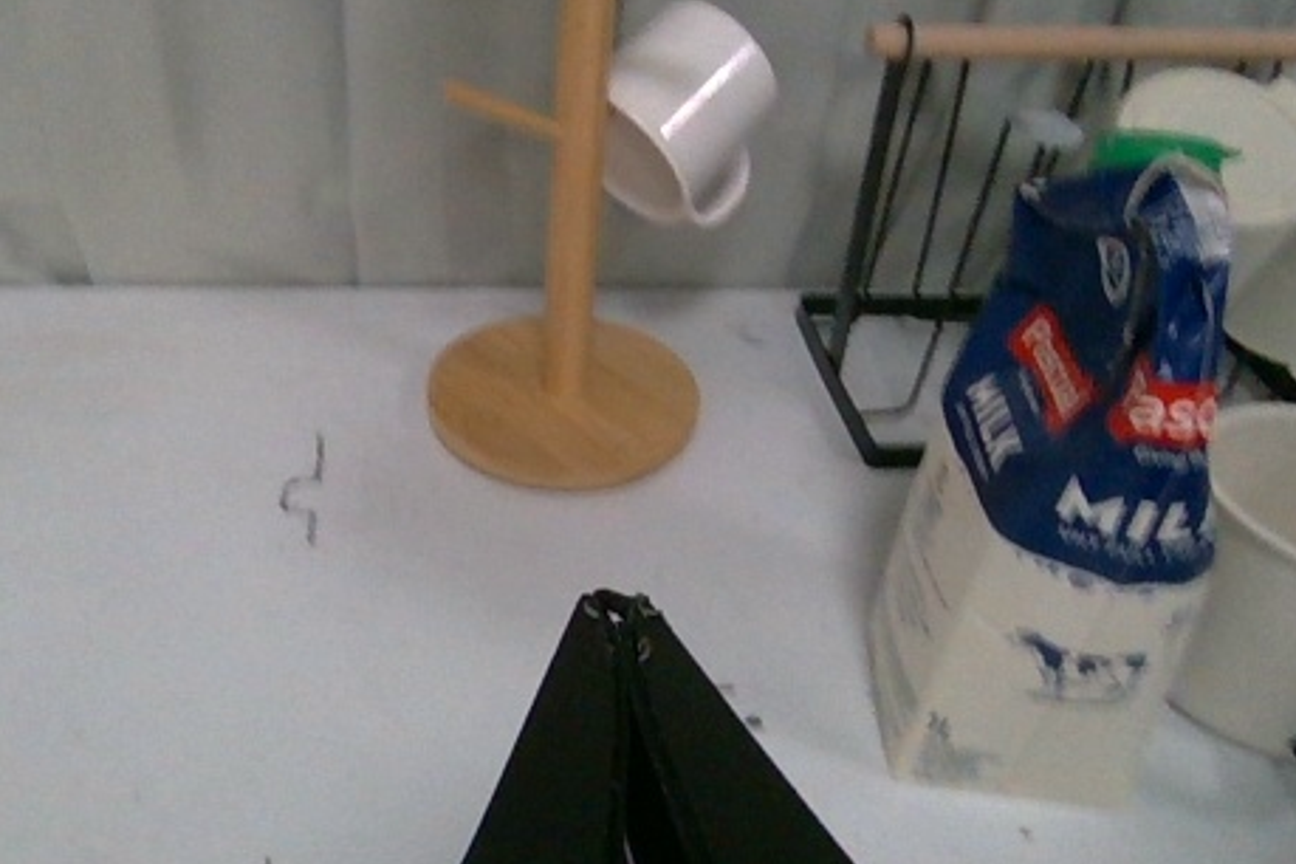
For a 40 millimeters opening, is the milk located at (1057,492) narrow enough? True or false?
False.

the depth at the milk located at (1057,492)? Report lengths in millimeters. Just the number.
282

